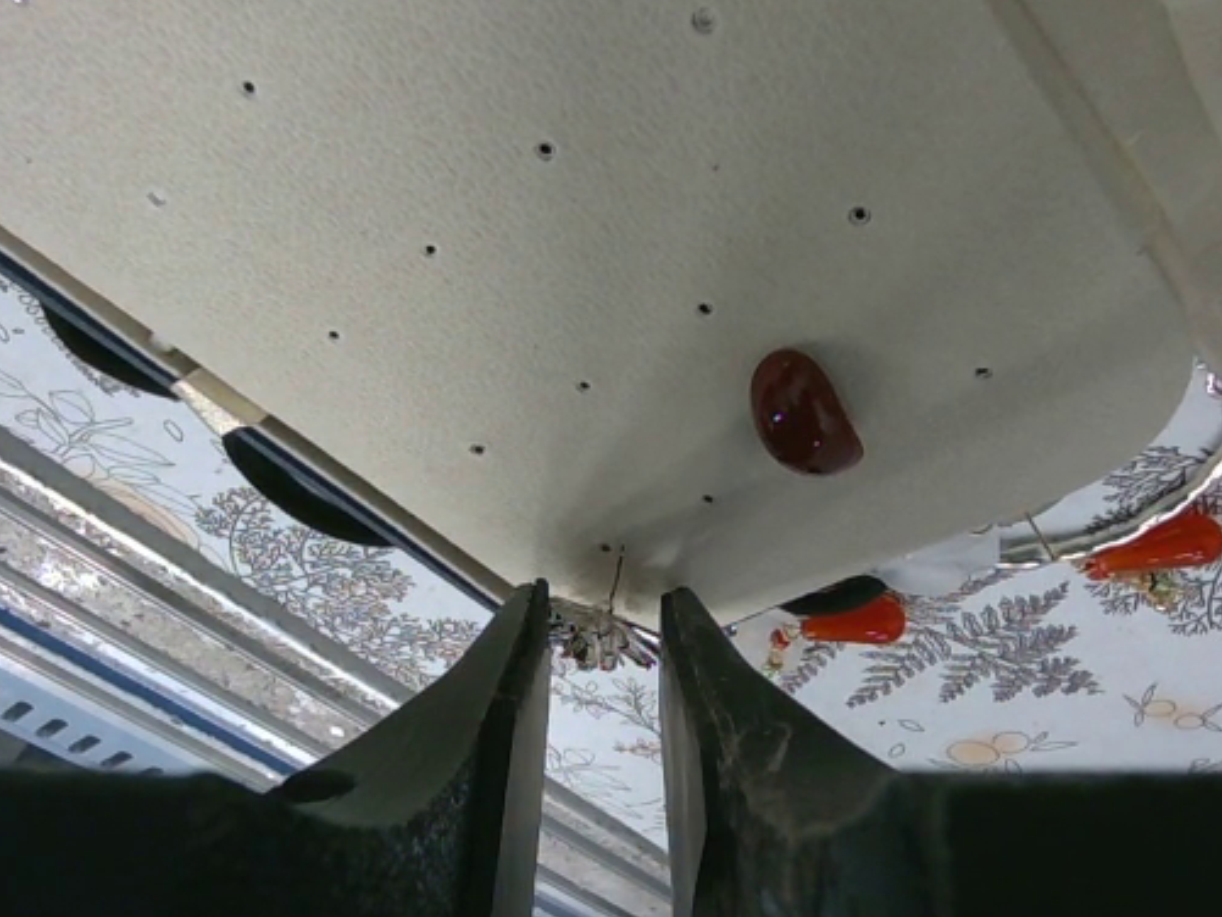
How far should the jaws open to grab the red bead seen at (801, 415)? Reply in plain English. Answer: The red bead seen at (801, 415) is roughly 1.0 centimetres across.
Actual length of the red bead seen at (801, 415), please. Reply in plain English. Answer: The object referred to as the red bead seen at (801, 415) is roughly 1.7 centimetres long.
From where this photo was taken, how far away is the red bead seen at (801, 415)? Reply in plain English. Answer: Relative to the camera, the red bead seen at (801, 415) sits at a depth of 11.1 centimetres.
